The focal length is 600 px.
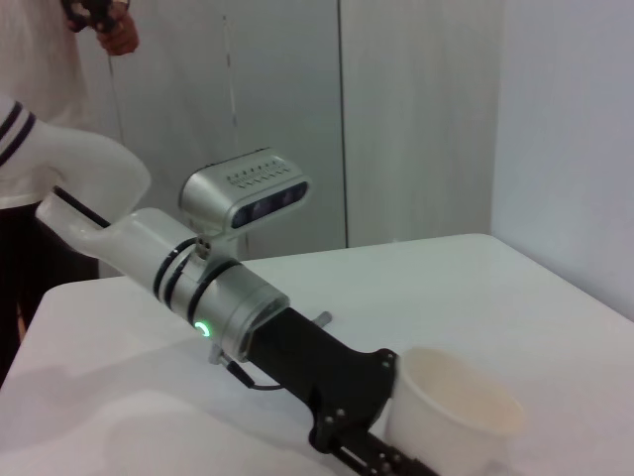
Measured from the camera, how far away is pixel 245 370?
22.73 inches

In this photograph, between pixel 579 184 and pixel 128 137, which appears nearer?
pixel 579 184

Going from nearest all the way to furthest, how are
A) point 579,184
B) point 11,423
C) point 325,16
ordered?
1. point 11,423
2. point 579,184
3. point 325,16

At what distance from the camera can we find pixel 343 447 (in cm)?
37.0

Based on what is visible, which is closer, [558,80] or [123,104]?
[558,80]

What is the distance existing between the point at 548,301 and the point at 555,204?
141mm

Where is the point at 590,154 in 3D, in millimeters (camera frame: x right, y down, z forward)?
(308, -98, 698)

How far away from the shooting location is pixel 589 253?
719 millimetres

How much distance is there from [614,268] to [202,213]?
0.50 metres

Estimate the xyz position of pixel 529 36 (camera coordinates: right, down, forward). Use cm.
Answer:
(26.6, -26.3, 78.3)

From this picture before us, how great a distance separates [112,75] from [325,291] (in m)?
1.40

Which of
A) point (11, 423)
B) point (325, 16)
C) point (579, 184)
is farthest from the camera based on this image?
point (325, 16)

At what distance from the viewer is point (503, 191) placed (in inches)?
34.70

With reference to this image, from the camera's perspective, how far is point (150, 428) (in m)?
0.50

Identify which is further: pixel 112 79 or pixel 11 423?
pixel 112 79

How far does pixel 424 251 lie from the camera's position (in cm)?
86.1

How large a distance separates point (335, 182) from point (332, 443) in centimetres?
157.8

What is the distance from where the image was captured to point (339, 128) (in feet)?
6.10

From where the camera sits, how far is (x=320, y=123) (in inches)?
73.09

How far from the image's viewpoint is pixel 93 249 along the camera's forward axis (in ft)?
1.48

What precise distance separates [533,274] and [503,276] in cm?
3.9

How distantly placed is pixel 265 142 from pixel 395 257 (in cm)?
113.3

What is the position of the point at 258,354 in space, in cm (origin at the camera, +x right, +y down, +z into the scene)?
(-4.5, 7.8, 40.9)
